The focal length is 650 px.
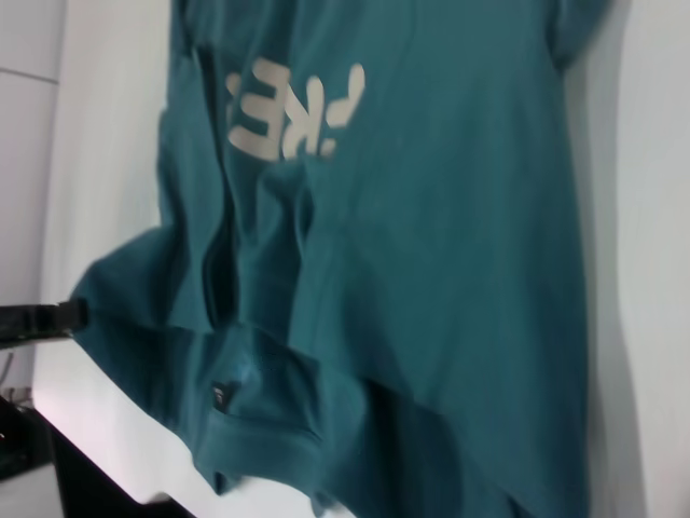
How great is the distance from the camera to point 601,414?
0.704 feet

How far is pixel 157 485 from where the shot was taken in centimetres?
48.8

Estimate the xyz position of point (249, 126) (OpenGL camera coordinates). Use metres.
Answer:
(-0.060, 0.079, -0.383)

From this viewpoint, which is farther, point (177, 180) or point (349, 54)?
point (177, 180)

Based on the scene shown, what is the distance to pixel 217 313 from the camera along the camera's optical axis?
39.6cm

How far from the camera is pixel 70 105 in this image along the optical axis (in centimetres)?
81.2

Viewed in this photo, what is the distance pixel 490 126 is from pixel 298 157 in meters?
0.127

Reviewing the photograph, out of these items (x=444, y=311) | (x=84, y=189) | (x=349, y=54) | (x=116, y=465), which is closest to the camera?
(x=444, y=311)

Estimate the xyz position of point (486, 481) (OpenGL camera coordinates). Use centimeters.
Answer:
(4.8, -7.8, -23.5)

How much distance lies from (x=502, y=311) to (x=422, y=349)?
0.042m

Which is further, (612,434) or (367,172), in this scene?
(367,172)

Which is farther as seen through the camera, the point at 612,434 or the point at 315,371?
the point at 315,371

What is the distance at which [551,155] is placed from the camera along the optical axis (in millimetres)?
221

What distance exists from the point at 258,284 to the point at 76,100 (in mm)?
577

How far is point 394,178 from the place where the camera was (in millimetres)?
278

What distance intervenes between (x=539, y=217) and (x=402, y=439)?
4.24 inches

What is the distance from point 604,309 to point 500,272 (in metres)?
0.036

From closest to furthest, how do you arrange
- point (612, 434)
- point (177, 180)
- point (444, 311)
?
point (612, 434) < point (444, 311) < point (177, 180)

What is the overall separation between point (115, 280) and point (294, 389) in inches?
7.88

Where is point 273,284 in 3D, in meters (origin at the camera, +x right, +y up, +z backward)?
(-0.040, -0.011, -0.334)

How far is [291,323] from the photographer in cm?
30.7

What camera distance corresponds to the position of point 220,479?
371 millimetres

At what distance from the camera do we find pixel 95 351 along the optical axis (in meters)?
0.463
